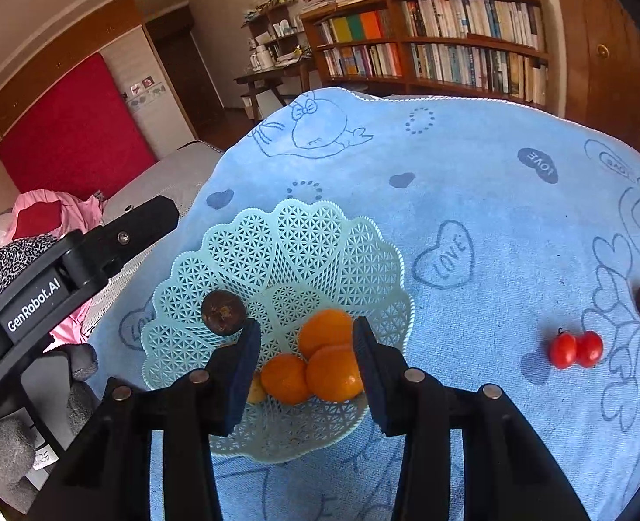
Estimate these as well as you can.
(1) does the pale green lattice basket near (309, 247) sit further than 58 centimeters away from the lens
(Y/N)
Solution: N
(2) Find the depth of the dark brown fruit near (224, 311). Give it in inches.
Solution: About 8.6 inches from the camera.
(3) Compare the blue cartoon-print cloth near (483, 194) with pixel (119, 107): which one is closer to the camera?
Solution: The blue cartoon-print cloth near (483, 194) is closer.
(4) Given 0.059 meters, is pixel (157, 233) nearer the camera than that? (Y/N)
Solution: N
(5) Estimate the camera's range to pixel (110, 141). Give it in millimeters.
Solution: 2147 millimeters from the camera.
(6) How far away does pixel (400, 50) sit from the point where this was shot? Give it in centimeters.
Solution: Roughly 108.8 centimeters.
